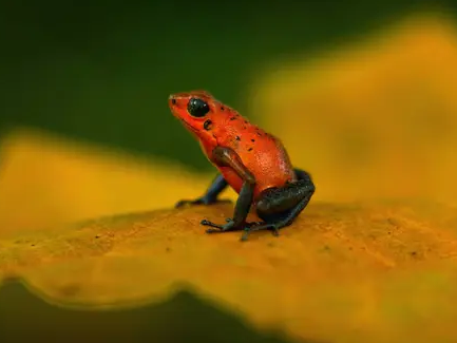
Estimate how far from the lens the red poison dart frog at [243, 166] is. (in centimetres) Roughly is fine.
About 14 centimetres
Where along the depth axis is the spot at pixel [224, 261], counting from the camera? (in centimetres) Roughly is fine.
About 13 centimetres
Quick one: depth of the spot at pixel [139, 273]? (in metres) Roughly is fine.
About 0.12 metres
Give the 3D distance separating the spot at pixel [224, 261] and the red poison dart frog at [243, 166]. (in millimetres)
About 21 millimetres
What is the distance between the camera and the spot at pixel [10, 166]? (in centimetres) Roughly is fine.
About 20 centimetres
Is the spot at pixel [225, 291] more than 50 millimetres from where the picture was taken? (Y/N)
Y
